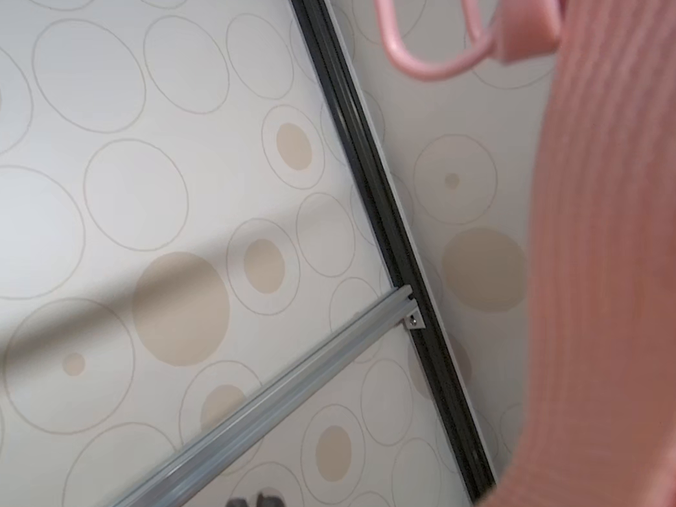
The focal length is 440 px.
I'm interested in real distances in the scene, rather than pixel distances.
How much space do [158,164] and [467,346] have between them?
0.467 metres

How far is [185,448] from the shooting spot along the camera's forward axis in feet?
1.225

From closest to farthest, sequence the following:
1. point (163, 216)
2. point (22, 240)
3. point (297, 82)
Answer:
1. point (22, 240)
2. point (163, 216)
3. point (297, 82)

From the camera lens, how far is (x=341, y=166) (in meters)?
0.596

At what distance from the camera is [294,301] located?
50.1 cm

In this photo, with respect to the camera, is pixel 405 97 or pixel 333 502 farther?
pixel 405 97

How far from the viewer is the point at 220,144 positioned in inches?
18.19

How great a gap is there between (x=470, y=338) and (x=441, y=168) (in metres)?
0.220

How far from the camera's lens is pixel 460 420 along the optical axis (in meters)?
0.646

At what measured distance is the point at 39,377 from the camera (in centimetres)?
30.1

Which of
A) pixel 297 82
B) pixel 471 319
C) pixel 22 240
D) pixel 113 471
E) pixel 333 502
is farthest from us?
pixel 471 319

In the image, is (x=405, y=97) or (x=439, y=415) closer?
(x=405, y=97)

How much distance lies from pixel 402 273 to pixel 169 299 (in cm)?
33.8

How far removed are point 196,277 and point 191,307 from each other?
2.9cm

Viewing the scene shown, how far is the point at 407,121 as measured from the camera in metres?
0.589

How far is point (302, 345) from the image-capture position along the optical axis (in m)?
0.499

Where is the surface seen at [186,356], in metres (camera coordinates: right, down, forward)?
(-0.145, 0.092, 0.393)

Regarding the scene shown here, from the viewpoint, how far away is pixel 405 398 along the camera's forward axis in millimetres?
611

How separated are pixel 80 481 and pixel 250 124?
0.376 metres

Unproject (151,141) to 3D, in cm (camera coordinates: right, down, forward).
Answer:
(-18.3, -10.3, 40.4)

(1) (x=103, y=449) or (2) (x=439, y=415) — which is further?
(2) (x=439, y=415)

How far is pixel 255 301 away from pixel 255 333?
0.107 ft

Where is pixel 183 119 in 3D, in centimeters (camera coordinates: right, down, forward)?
(-16.2, -13.1, 43.4)
